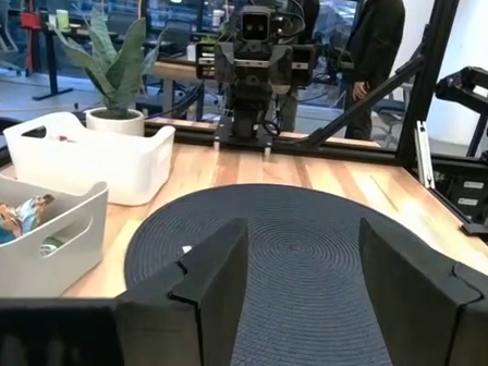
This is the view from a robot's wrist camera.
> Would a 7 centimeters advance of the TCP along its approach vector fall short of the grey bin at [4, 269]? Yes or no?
yes
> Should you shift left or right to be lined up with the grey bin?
left
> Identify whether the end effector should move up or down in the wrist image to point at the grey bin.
down
